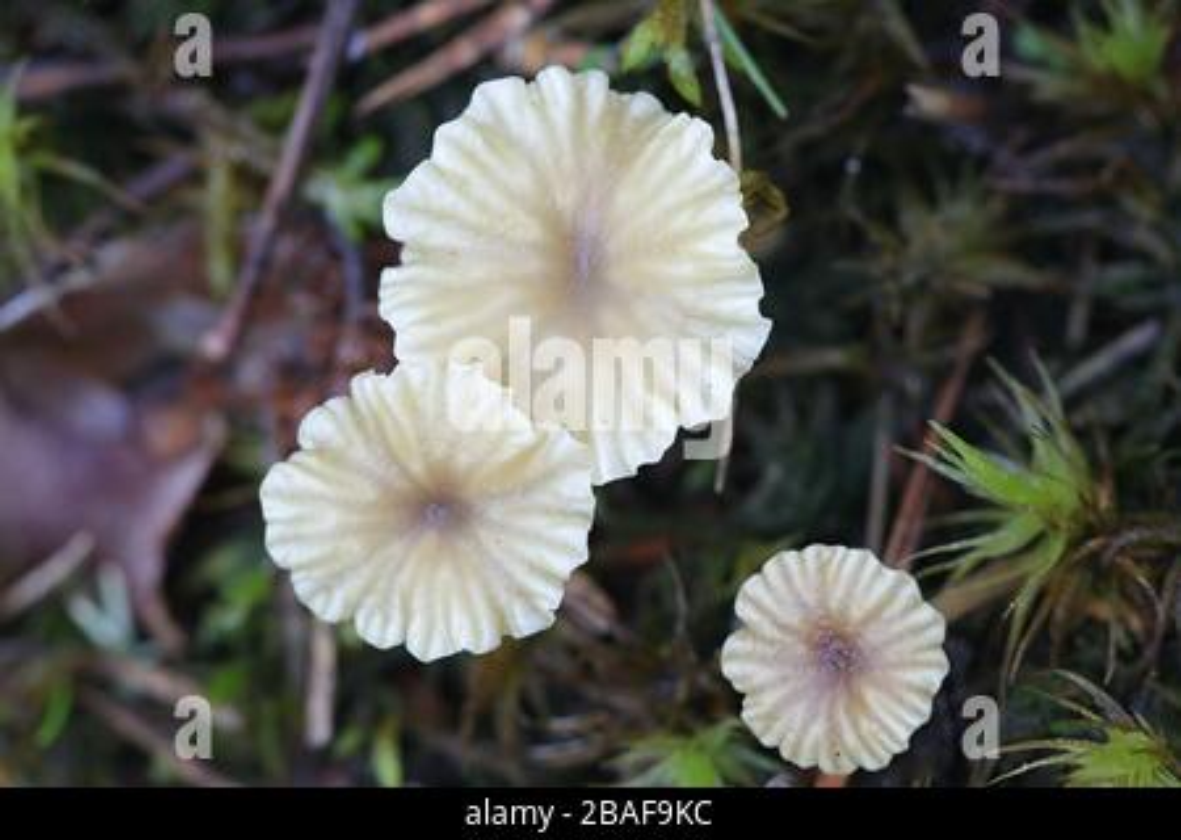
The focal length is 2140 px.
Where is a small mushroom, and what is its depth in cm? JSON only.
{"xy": [581, 258], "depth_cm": 10.6}
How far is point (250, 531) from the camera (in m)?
0.136
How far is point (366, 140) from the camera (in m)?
0.130
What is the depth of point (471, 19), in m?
0.129
